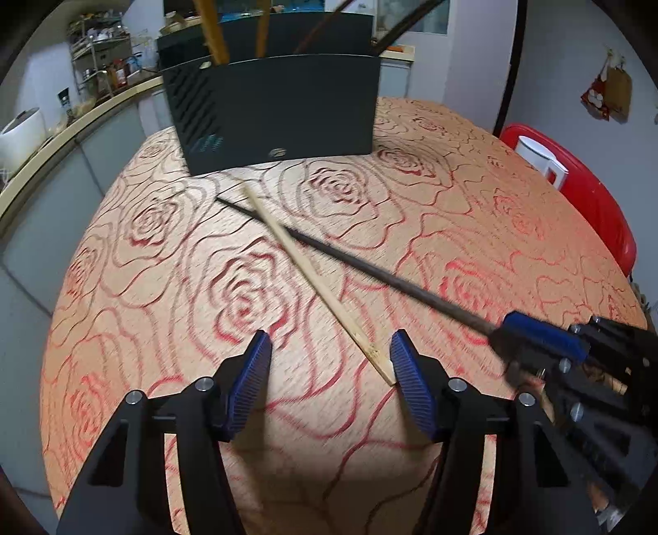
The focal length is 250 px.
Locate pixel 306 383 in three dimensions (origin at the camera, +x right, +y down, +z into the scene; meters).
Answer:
(-0.010, 0.053, 0.115)

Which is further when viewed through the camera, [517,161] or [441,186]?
[517,161]

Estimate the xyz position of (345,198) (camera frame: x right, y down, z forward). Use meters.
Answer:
(0.014, -0.062, 0.204)

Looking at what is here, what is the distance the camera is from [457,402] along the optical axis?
66 millimetres

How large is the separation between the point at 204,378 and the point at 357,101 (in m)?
0.252

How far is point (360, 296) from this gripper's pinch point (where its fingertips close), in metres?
0.032

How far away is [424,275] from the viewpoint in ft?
0.511

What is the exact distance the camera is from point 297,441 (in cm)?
9.7

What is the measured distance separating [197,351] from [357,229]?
5.26 inches

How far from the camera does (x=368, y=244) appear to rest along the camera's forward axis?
0.562 ft

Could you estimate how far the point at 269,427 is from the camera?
0.100m

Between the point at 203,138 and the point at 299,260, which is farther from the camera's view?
the point at 203,138

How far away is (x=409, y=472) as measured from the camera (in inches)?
3.38

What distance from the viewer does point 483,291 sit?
0.149 m

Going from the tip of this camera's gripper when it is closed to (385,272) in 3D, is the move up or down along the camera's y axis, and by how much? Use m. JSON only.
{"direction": "up", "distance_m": 0.035}

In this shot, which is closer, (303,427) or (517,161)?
(303,427)

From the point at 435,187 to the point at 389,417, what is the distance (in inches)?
8.16

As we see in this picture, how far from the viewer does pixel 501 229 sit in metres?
0.190

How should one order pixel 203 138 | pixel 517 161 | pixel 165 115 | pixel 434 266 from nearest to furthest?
pixel 434 266, pixel 203 138, pixel 517 161, pixel 165 115

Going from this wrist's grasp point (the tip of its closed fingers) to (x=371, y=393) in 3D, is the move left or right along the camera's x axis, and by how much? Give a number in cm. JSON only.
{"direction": "right", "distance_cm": 2.1}

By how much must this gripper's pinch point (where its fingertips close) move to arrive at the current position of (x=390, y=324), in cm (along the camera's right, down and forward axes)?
(3.5, -0.7, 0.5)

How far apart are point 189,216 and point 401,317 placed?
18.4 centimetres

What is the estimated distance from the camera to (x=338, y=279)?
0.501ft

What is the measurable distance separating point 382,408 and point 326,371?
3.3 cm

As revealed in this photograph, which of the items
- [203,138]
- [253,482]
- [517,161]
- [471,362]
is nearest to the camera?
[253,482]

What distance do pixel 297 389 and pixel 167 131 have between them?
509mm

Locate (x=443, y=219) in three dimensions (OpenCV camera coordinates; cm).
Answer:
(9.6, -4.4, 19.2)
